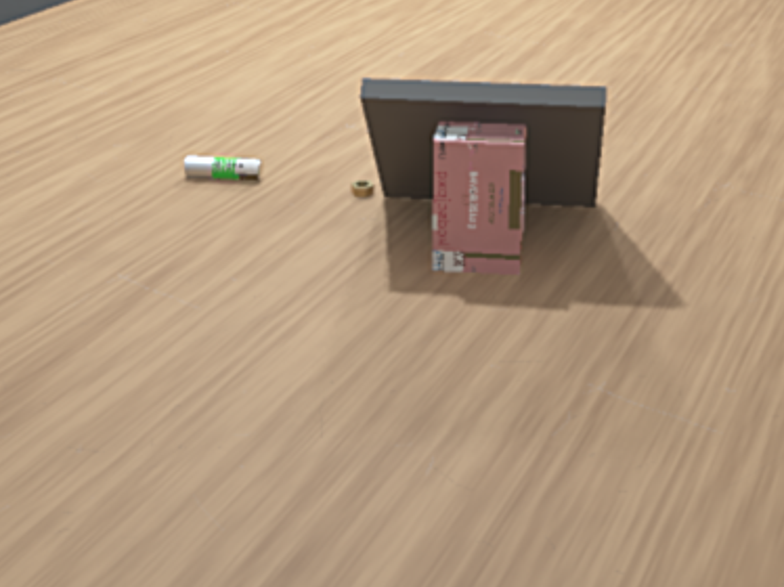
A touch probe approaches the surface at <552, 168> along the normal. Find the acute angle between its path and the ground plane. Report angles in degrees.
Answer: 42
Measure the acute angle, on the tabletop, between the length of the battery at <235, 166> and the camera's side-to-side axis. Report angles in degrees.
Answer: 7
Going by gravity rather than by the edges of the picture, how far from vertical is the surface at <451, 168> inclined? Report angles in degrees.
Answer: 0
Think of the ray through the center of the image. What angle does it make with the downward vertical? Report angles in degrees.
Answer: 63
